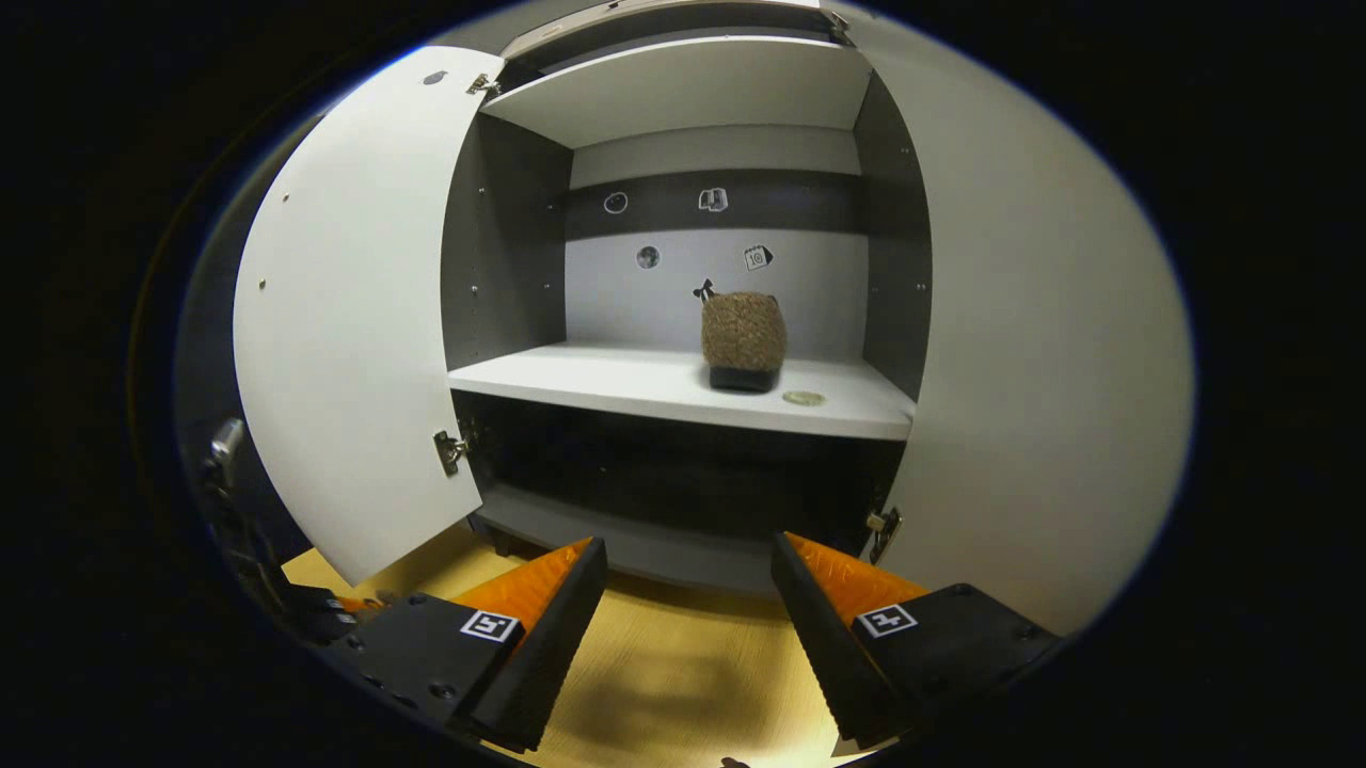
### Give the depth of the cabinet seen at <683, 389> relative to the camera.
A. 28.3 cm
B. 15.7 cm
A

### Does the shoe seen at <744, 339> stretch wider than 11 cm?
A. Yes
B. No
B

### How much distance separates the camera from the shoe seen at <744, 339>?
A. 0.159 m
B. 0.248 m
B

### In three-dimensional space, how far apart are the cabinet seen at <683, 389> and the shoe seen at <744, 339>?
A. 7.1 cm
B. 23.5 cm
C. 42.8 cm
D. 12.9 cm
A

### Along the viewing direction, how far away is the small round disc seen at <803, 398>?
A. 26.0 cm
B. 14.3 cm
A

